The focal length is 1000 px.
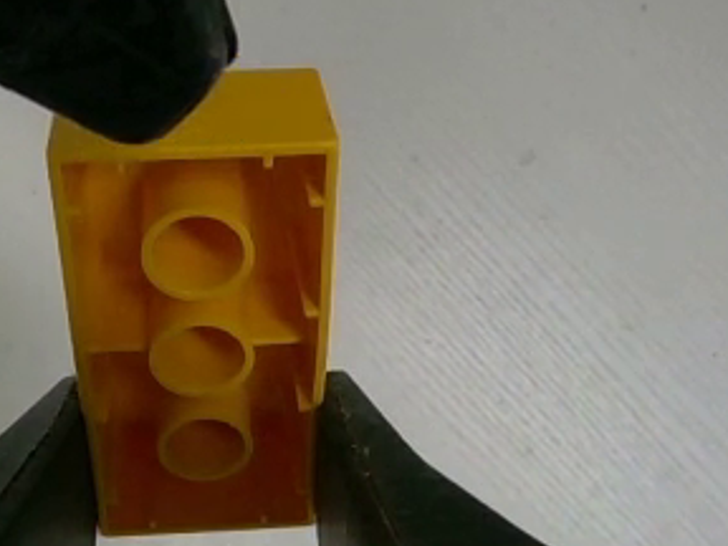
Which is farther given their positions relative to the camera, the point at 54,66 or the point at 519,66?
the point at 519,66

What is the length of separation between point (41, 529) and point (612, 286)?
27.4 cm

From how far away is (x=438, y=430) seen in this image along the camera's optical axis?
1.097 feet

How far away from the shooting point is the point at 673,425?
34.5 centimetres

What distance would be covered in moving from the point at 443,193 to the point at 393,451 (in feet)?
0.770

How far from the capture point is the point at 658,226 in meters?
0.349

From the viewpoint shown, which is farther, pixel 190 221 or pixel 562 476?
pixel 562 476

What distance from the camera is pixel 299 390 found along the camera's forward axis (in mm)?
130

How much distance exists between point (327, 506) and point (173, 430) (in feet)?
0.072

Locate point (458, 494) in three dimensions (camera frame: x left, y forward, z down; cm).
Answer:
(-0.9, 9.9, 2.1)

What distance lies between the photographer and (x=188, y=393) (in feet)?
0.405

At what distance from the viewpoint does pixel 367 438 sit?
11.4 centimetres

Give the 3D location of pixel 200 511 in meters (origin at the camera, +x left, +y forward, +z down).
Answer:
(0.023, 0.141, 0.034)

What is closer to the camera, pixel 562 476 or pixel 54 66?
pixel 54 66

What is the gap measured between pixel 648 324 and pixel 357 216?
0.340 ft

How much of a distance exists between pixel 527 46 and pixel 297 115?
250 mm

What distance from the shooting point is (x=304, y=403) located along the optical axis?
0.426 feet

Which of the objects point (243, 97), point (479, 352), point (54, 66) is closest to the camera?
point (54, 66)

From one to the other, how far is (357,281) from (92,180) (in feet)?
0.741

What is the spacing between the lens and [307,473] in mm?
139

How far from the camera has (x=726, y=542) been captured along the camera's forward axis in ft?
1.133

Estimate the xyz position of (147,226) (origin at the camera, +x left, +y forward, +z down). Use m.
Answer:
(0.024, 0.111, -0.005)

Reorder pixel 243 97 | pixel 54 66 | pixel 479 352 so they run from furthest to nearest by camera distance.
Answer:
pixel 479 352 → pixel 243 97 → pixel 54 66
